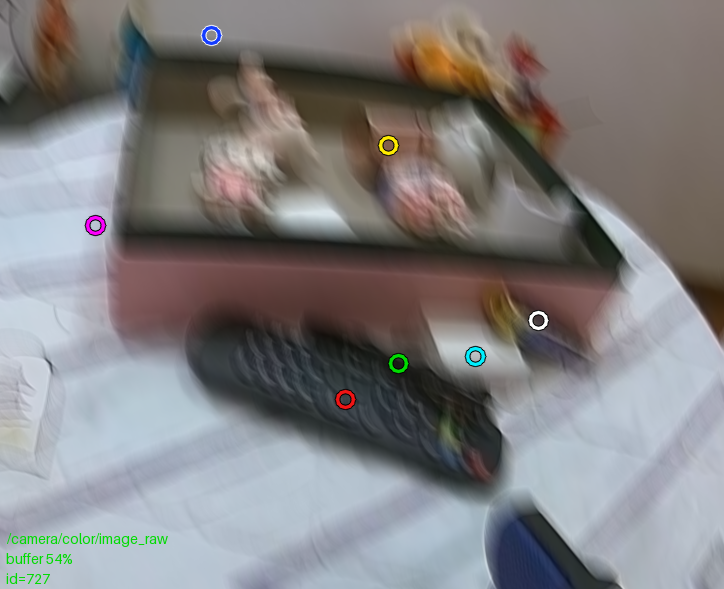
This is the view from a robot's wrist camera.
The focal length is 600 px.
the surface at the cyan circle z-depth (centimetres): 29.5
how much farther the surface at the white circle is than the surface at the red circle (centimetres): 5.3
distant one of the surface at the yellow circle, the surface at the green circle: surface at the yellow circle
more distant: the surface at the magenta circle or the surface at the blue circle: surface at the blue circle
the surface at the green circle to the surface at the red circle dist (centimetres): 3.4
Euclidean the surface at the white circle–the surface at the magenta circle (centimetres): 25.3
